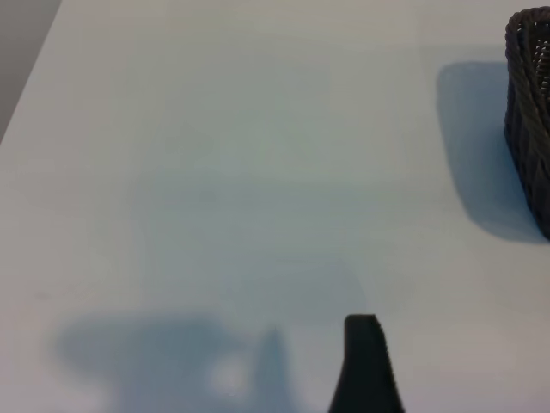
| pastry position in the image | Not in the image. |
| the spot at pixel (40, 329) z-depth | 0.316 m. |
